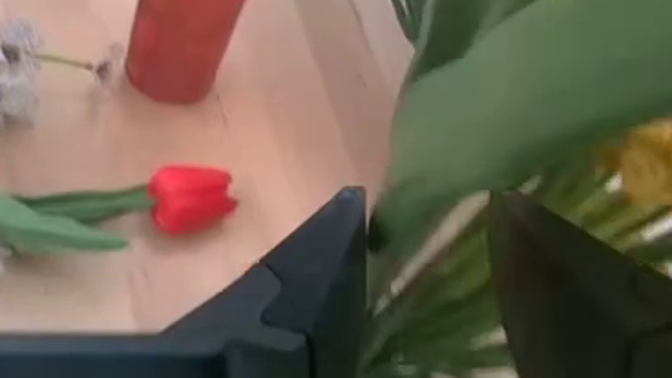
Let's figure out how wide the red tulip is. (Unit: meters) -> 0.037 metres
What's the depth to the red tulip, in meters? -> 0.284 metres
